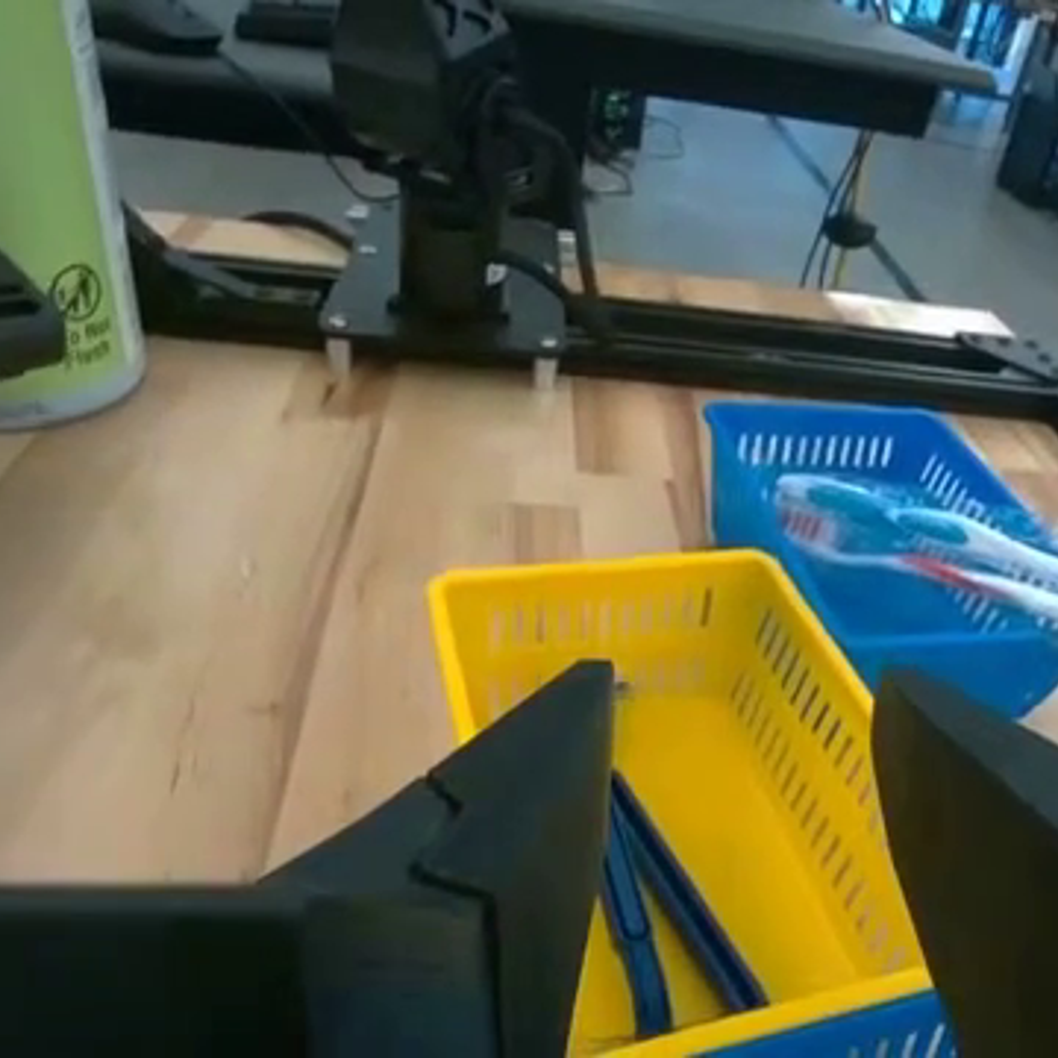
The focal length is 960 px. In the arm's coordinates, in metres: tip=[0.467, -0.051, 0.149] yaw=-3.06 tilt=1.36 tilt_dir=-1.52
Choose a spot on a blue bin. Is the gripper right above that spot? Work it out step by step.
Blue bin: pixel (953, 648)
Where the gripper would land: below the picture
Offset right in the picture ≈ 0.096 m
Offset up in the picture ≈ 0.153 m
Picture right, in the arm's axes = (cos(yaw), sin(yaw)) = (cos(-3.06), sin(-3.06)) = (-0.997, -0.082)
Picture up, in the arm's axes = (-sin(yaw), cos(yaw)) = (0.082, -0.997)
Move = offset right × picture right + offset up × picture up = 0.096 × (-0.997, -0.082) + 0.153 × (0.082, -0.997) = (-0.083, -0.160) m
Goal = tip + move = (0.467, -0.051) + (-0.083, -0.160) = (0.384, -0.211) m
Length of the move = √((-0.083)² + (-0.160)²) = 0.180 m
Lined up (within 0.02 m)? 0.180 ≥ 0.02, so no
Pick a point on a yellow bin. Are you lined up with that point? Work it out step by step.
Yellow bin: pixel (745, 700)
Where the gripper would land: below the picture
Offset right in the picture ≈ 0.036 m
Offset up in the picture ≈ 0.156 m
Picture right, in the arm's axes = (cos(yaw), sin(yaw)) = (cos(-3.06), sin(-3.06)) = (-0.997, -0.082)
Picture up, in the arm's axes = (-sin(yaw), cos(yaw)) = (0.082, -0.997)
Move = offset right × picture right + offset up × picture up = 0.036 × (-0.997, -0.082) + 0.156 × (0.082, -0.997) = (-0.023, -0.158) m
Goal = tip + move = (0.467, -0.051) + (-0.023, -0.158) = (0.444, -0.209) m
Length of the move = √((-0.023)² + (-0.158)²) = 0.160 m
Lined up (within 0.02 m)? 0.160 ≥ 0.02, so no
